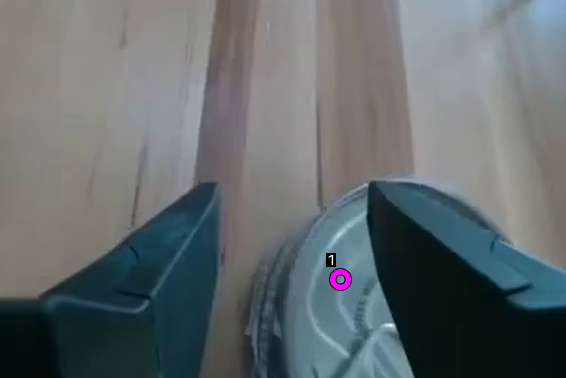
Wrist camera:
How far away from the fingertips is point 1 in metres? approximately 0.053 m
